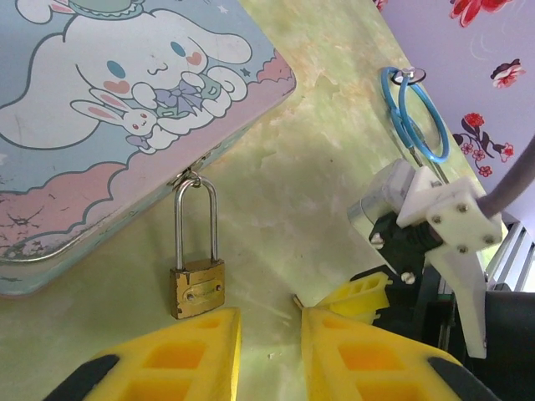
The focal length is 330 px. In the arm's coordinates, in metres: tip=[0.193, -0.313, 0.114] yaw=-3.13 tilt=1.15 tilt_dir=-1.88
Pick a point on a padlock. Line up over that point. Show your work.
Padlock: pixel (198, 288)
Spot straight below the gripper: (156, 340)
Error right in the picture ≈ 0.011 m
Error up in the picture ≈ 0.024 m
Picture right, in the arm's axes = (cos(yaw), sin(yaw)) = (cos(-3.13), sin(-3.13)) = (-1.000, -0.012)
Picture up, in the arm's axes = (-sin(yaw), cos(yaw)) = (0.012, -1.000)
Move = error right × picture right + error up × picture up = 0.011 × (-1.000, -0.012) + 0.024 × (0.012, -1.000) = (-0.011, -0.024) m
Goal = tip + move = (0.193, -0.313) + (-0.011, -0.024) = (0.182, -0.337) m
Length of the move = √((-0.011)² + (-0.024)²) = 0.026 m
Lined up to begin with (within 0.02 m)? 0.026 ≥ 0.02, so no
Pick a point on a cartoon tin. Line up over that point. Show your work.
Cartoon tin: pixel (126, 125)
Spot straight below the gripper: (156, 340)
Error right in the picture ≈ -0.048 m
Error up in the picture ≈ 0.061 m
Picture right, in the arm's axes = (cos(yaw), sin(yaw)) = (cos(-3.13), sin(-3.13)) = (-1.000, -0.012)
Picture up, in the arm's axes = (-sin(yaw), cos(yaw)) = (0.012, -1.000)
Move = error right × picture right + error up × picture up = -0.048 × (-1.000, -0.012) + 0.061 × (0.012, -1.000) = (0.049, -0.060) m
Goal = tip + move = (0.193, -0.313) + (0.049, -0.060) = (0.242, -0.373) m
Length of the move = √(0.049² + (-0.060)²) = 0.077 m
Lined up to begin with (within 0.02 m)? 0.077 ≥ 0.02, so no
